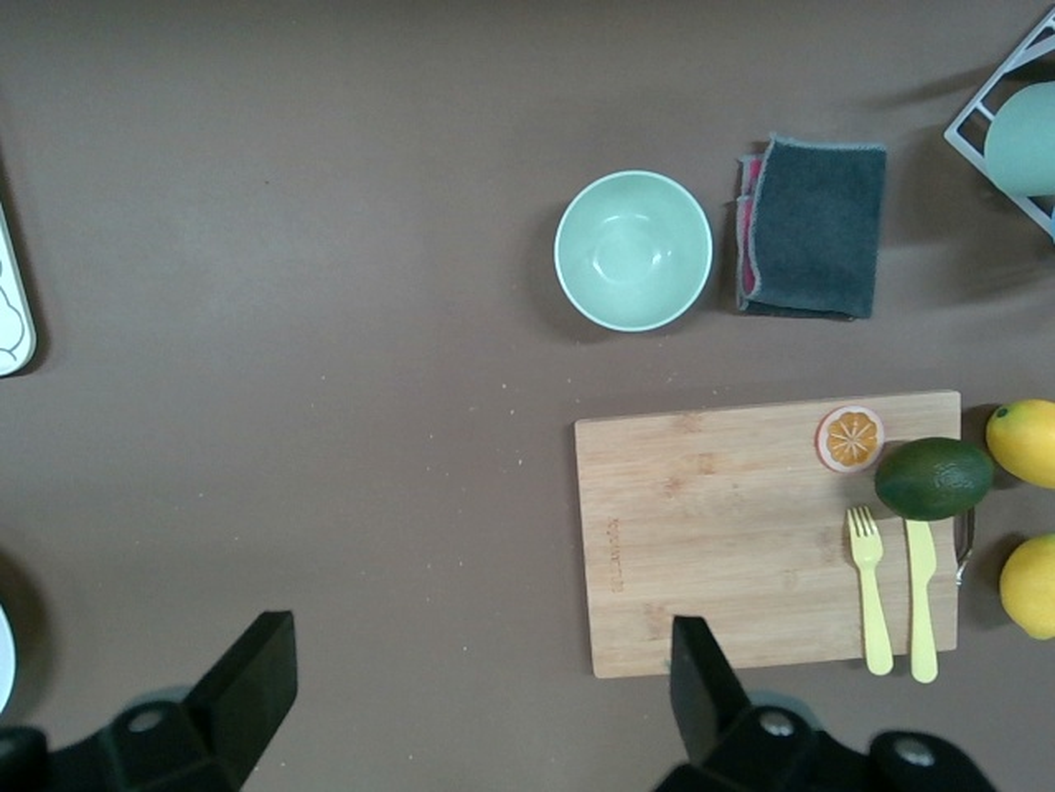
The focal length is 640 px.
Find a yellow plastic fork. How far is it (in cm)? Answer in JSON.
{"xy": [866, 545], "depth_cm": 54.3}
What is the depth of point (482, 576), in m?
0.580
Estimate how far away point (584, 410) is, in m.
0.556
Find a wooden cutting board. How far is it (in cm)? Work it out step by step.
Pixel: (716, 510)
Endpoints: (766, 406), (786, 661)
Size in pixels = sqrt((786 - 766)**2 + (661 - 406)**2) = 256 px
True size ~ 23.5 cm
Depth = focal length * true size / size in pixels = 640 * 23.5 / 256 = 58.8 cm
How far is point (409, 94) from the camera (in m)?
0.521
